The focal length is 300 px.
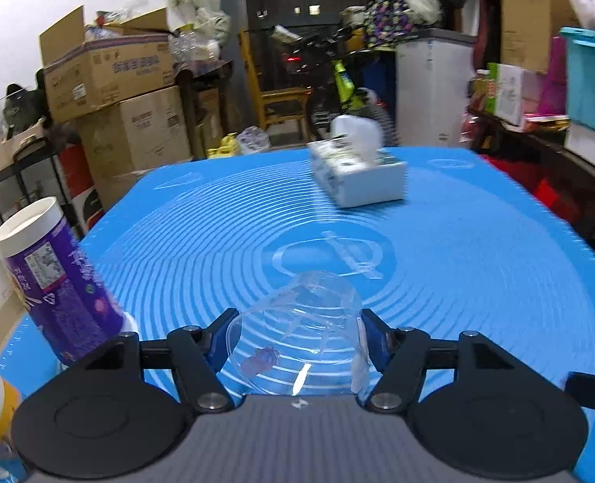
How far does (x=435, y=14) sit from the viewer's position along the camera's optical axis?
4.237 feet

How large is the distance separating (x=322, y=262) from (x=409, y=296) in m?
0.086

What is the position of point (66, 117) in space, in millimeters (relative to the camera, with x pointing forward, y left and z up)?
(684, 760, 409)

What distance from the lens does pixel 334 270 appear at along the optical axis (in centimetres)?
25.9

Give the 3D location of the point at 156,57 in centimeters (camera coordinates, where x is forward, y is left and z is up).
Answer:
(87.1, 53.7, 70.3)

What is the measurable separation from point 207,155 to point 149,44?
0.733 m

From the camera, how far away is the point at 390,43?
5.080 feet

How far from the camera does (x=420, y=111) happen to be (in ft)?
4.617

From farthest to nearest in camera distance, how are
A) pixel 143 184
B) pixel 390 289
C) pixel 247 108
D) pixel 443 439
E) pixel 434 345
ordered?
pixel 247 108 > pixel 143 184 > pixel 390 289 > pixel 434 345 > pixel 443 439

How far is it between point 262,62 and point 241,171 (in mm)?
2545

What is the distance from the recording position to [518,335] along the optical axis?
171 mm

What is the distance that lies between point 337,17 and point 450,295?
10.289ft

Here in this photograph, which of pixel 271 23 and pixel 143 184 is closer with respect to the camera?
pixel 143 184

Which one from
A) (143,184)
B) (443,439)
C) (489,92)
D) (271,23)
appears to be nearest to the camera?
(443,439)

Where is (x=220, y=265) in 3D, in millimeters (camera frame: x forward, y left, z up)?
(277, 74, -23)

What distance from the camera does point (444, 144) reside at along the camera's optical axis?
52.19 inches

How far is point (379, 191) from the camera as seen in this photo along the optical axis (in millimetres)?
342

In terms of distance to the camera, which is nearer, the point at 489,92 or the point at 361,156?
the point at 361,156

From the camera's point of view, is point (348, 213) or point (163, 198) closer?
point (348, 213)

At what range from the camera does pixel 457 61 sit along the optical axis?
1049 millimetres

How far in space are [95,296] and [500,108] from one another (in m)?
1.213

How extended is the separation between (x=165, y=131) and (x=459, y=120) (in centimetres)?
134.5

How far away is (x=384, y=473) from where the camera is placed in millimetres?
38
